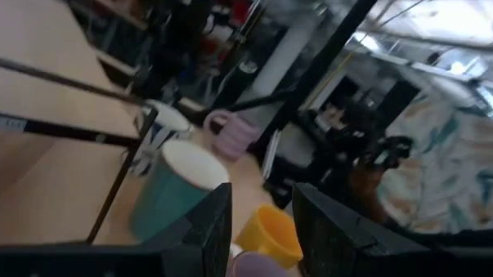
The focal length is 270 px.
How far sideways must you move the gripper to be aligned with the blue mug near (171, 127) (centimeters)? Use signs: + is right.
Answer: -11.4
Depth to the blue mug near (171, 127), please. (in centimeters)
Answer: 39.0
